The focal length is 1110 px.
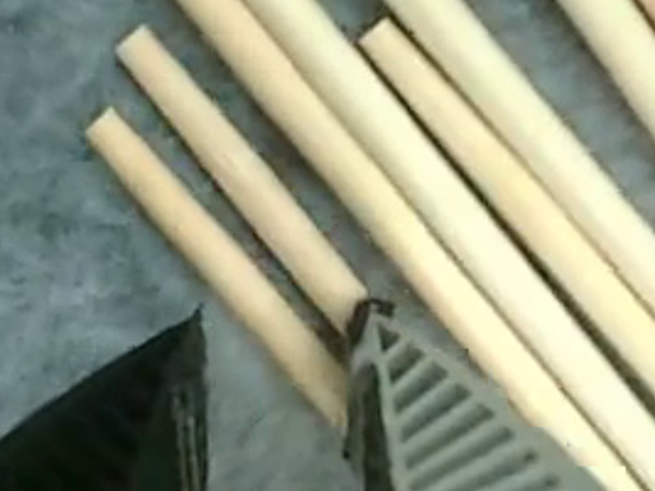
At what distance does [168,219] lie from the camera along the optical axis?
0.119 meters

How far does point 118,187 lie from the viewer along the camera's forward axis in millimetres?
120

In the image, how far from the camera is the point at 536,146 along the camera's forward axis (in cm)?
11.6

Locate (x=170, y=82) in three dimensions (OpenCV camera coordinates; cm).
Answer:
(-1.6, -1.7, 11.4)

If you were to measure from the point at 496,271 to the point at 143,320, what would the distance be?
40 mm

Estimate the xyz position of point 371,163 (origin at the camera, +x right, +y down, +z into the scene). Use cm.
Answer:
(0.5, -0.9, 11.7)

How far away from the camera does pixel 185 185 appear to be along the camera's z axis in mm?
120

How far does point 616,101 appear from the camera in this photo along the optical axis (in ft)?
0.393

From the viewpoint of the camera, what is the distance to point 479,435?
10.4 centimetres

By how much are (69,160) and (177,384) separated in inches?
1.06

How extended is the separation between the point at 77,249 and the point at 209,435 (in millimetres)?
28

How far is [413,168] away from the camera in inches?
4.58

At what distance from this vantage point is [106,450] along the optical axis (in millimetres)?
107

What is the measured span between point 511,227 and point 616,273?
12mm

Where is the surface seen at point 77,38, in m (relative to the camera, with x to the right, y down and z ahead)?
(-0.026, -0.022, 0.114)

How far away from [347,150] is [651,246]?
0.034 meters

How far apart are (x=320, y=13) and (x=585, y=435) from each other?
55 mm

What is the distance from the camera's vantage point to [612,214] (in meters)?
0.119
